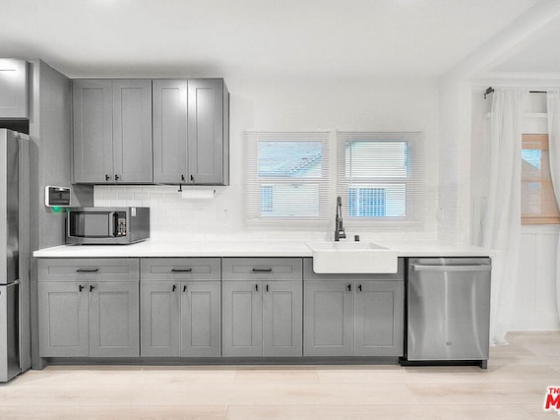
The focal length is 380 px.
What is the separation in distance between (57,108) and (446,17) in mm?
3115

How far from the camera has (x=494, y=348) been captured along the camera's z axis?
3.53 meters

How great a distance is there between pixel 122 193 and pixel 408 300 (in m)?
2.85

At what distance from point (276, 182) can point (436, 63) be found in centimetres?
183

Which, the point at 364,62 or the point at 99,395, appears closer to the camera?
the point at 99,395

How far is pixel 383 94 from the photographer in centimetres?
389

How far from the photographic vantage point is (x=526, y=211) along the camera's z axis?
393cm

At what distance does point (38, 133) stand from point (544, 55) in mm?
4309

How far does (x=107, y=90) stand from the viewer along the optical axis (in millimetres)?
3430

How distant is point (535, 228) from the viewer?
3.99 meters

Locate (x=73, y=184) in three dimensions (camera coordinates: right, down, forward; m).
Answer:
(-1.90, -0.24, 3.52)

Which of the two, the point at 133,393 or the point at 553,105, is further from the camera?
the point at 553,105

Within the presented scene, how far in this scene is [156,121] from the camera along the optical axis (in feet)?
11.3

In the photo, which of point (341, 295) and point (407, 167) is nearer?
point (341, 295)

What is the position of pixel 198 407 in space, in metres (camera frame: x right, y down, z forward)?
(-0.53, 1.29, 2.50)

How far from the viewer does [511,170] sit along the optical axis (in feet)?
12.1

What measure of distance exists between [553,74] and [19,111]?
4.86 metres

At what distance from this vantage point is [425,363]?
3153 millimetres

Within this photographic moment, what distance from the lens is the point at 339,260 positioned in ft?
9.81

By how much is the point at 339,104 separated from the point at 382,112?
446 millimetres

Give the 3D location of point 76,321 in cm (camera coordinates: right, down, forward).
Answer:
(-161, 88, 301)
